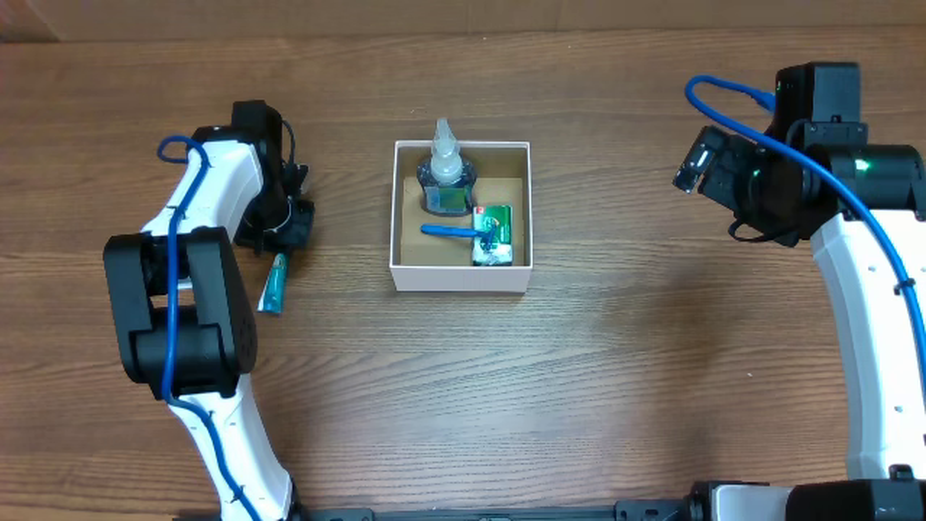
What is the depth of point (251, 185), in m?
0.666
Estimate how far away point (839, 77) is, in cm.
51.6
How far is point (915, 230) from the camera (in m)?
0.449
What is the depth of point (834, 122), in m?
0.520
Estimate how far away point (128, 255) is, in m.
0.508
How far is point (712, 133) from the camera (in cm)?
66.2
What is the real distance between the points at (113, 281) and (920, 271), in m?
0.580
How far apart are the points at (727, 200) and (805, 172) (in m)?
0.169
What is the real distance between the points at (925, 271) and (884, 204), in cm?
5.1
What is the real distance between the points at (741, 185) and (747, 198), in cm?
1.5
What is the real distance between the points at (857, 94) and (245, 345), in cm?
52.9
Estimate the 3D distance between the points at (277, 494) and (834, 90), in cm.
62.0
